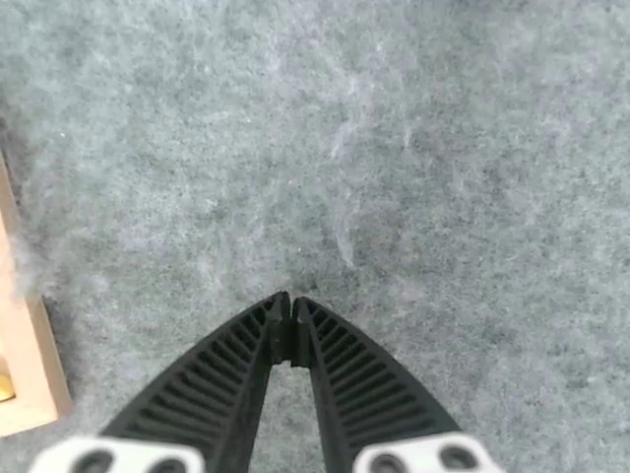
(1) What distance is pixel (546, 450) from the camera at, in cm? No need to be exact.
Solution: 16 cm
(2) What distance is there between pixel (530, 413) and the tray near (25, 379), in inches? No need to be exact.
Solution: 6 in
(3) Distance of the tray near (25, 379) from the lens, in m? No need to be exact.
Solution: 0.13 m
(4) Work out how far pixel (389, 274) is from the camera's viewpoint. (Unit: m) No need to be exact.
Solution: 0.15 m
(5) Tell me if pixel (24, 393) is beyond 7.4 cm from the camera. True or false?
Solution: True
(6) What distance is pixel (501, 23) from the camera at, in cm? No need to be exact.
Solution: 16 cm
